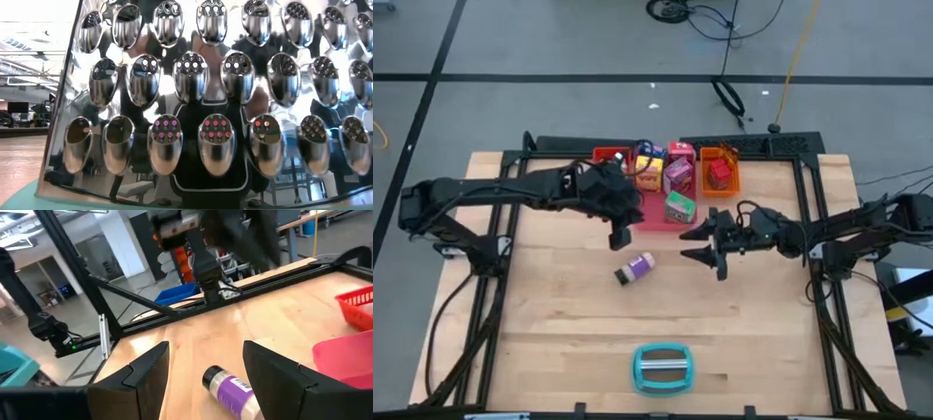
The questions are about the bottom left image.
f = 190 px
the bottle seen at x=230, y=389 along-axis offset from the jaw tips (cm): 11.9
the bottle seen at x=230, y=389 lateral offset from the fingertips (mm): right: 52
